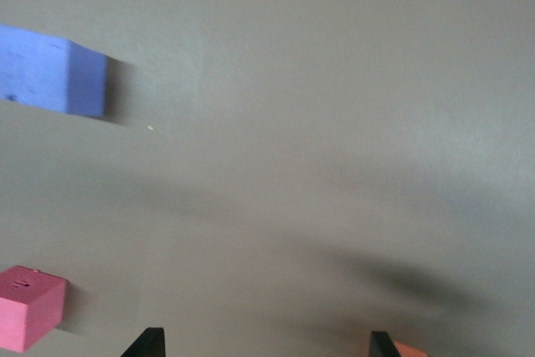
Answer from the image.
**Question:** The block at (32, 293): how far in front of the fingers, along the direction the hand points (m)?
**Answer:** About 0.193 m

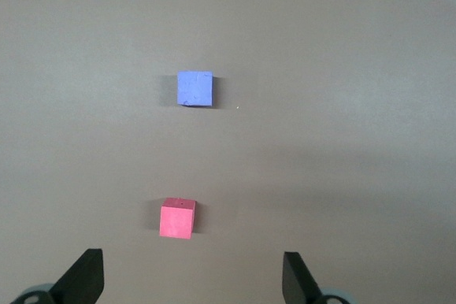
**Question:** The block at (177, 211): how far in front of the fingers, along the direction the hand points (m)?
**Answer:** About 0.401 m

